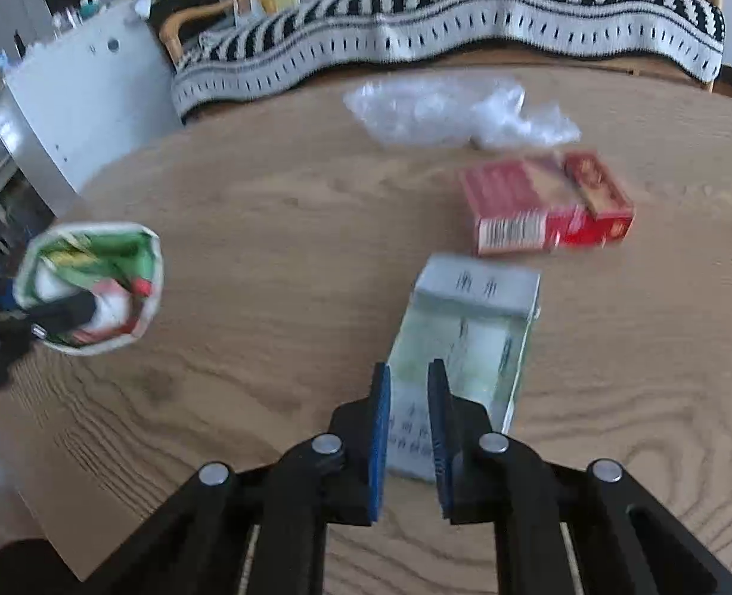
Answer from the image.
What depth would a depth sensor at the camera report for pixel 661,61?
Approximately 0.528 m
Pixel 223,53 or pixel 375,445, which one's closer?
Pixel 375,445
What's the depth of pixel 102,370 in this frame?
Approximately 0.240 m
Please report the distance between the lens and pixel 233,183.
Approximately 0.325 m
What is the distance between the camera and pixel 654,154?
Approximately 0.199 m
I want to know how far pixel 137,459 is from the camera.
Approximately 0.185 m
